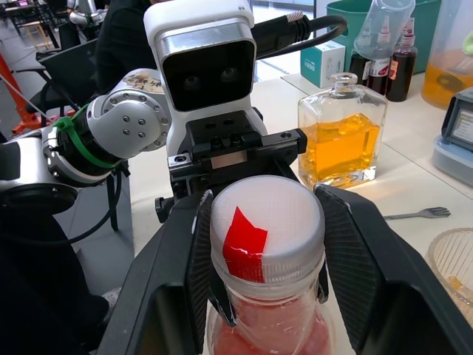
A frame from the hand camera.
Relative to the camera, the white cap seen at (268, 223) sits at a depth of 8.6 cm.
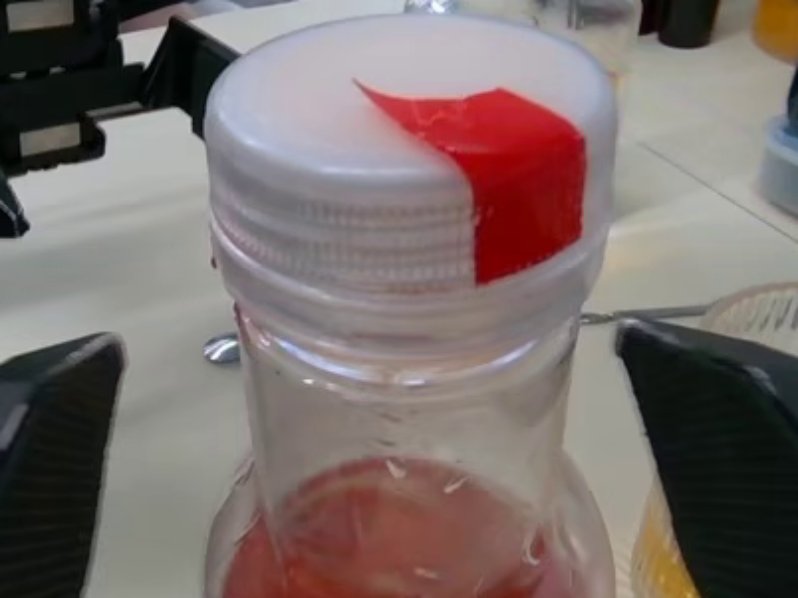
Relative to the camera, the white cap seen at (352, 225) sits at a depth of 6.1 cm.
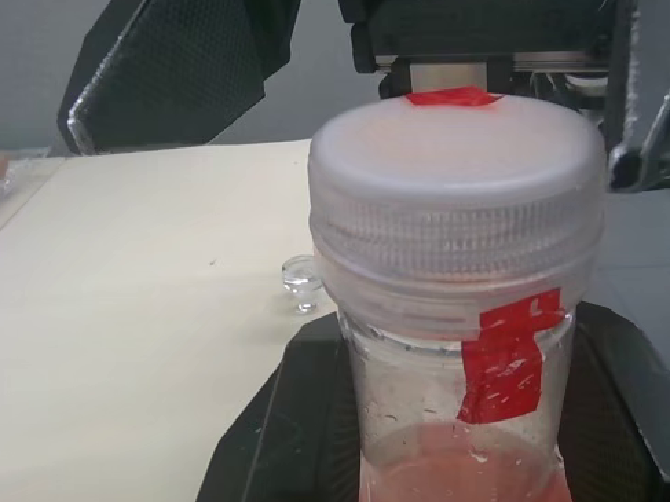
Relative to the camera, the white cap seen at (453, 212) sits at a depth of 5.5 cm.
